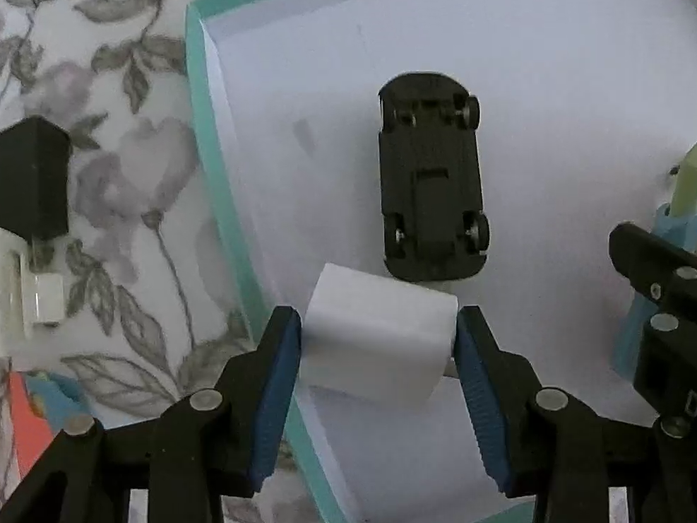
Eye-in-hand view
1. Which way could the charger plug slide in the image and risk hitting the black box-shaped adapter, right or left?
left
2. Poking the black box-shaped adapter so it drifts toward the black toy car: left or right side, as the camera sees it?
left
3. With pixel rows counted downward from the top edge, which has the larger row number, the black toy car or the charger plug?
the charger plug
